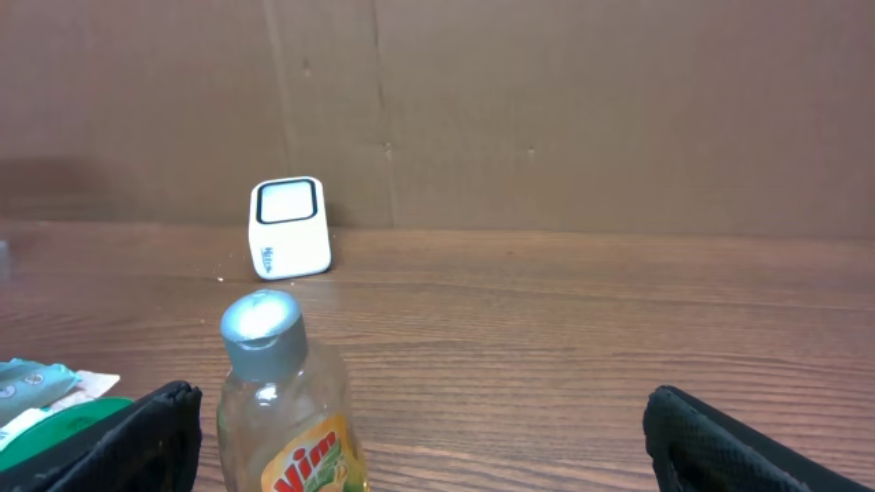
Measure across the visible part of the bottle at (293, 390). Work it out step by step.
True span ≈ 5.2 cm
Edge pixels: (223, 390), (346, 390)
Span in pixels = 346 − 223 = 123 px
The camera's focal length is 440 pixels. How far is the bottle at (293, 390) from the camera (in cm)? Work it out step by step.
Distance from the camera = focal length × true span / span in pixels = 440 × 5.2 / 123 = 18.6 cm
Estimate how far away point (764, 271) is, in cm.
49.5
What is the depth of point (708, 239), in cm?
57.3
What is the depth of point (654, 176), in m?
0.561
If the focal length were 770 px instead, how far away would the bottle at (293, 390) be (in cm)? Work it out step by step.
Distance from the camera = focal length × true span / span in pixels = 770 × 5.2 / 123 = 32.6 cm
